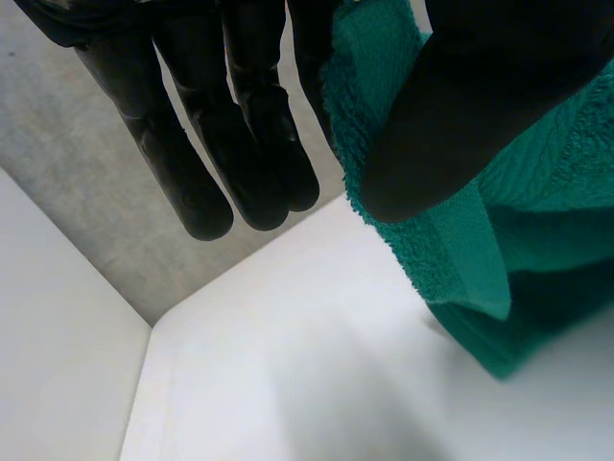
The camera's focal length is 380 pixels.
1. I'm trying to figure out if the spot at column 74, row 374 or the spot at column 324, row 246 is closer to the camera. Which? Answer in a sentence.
In the comparison between the spot at column 74, row 374 and the spot at column 324, row 246, the closer to the camera is the spot at column 74, row 374.
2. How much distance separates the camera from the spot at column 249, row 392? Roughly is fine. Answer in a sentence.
The z-distance from the camera to the spot at column 249, row 392 is 0.41 m.
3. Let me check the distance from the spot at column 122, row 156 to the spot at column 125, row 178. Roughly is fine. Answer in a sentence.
Going straight from the spot at column 122, row 156 to the spot at column 125, row 178 covers 0.04 m.
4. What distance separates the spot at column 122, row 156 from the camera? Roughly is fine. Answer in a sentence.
From the lens, the spot at column 122, row 156 is about 0.63 m away.
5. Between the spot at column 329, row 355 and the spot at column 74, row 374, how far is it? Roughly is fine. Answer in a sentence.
The estimated distance from the spot at column 329, row 355 to the spot at column 74, row 374 is 0.32 m.
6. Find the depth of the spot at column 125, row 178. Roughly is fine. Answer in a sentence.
The distance from the camera to the spot at column 125, row 178 is 0.64 m.
